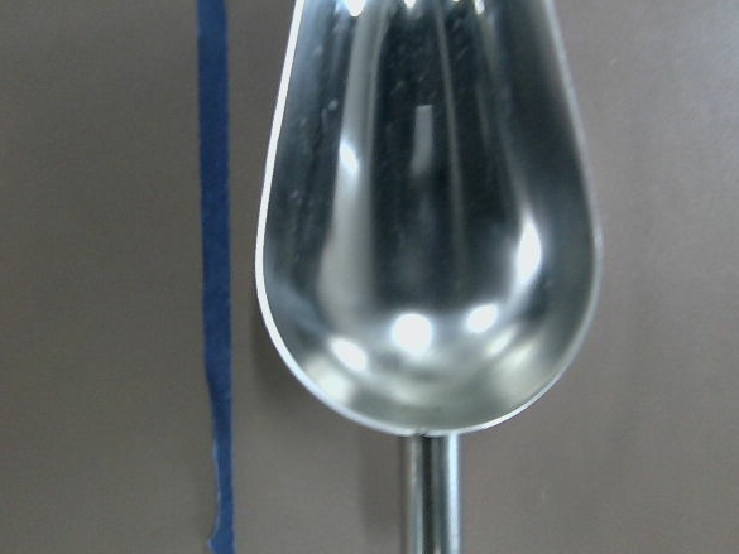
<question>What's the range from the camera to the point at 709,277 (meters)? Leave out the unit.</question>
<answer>0.220</answer>
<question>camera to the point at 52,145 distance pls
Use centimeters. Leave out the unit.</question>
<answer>19.2</answer>
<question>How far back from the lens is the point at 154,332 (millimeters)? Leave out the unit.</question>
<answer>204</answer>
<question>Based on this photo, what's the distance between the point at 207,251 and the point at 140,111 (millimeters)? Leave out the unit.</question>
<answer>51</answer>
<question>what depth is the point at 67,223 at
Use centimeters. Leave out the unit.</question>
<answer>19.6</answer>
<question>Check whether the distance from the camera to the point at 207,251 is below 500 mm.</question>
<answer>Yes</answer>
